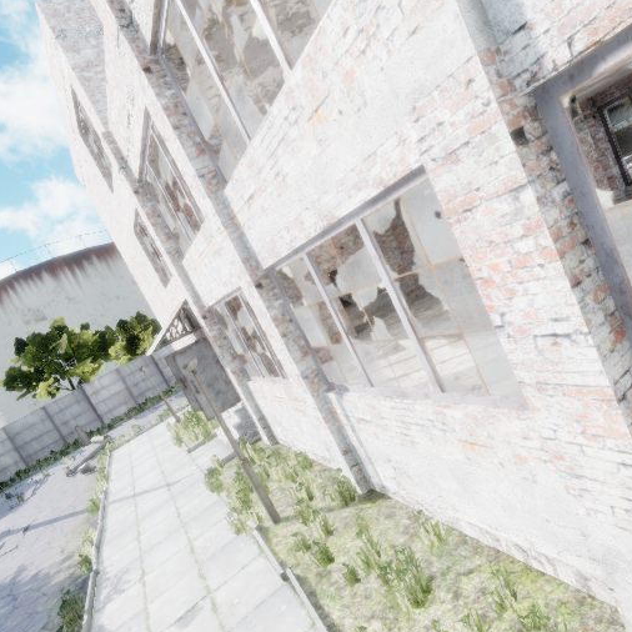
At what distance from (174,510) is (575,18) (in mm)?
10928

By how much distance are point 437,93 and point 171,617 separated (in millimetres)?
7451

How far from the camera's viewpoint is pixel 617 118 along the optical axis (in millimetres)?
25964

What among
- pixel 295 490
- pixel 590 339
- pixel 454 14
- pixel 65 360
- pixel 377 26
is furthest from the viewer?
pixel 65 360

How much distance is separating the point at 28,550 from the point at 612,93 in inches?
818

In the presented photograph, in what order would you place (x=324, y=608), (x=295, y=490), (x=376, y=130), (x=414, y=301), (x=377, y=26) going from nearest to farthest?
1. (x=377, y=26)
2. (x=376, y=130)
3. (x=324, y=608)
4. (x=295, y=490)
5. (x=414, y=301)

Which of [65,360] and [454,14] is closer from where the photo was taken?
[454,14]

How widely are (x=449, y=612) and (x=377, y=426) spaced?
7.17 ft

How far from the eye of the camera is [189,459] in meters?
13.0

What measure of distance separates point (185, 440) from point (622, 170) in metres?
16.5

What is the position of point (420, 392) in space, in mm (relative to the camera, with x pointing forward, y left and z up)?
(4567, -1172, -884)

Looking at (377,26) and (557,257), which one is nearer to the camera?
(557,257)

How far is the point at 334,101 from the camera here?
345cm

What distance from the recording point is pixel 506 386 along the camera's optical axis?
547 cm

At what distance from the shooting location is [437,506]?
520cm

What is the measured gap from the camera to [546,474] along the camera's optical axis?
11.3 feet

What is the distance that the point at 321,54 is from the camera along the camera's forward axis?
10.9 feet

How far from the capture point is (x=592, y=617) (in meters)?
3.48

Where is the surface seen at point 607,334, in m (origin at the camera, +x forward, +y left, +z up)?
(2.47, -1.73, -0.12)

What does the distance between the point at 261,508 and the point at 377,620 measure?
369 cm

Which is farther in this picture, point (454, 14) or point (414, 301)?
point (414, 301)

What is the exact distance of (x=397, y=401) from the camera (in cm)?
483

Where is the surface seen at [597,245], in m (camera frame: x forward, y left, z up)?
(2.46, -1.65, 0.41)
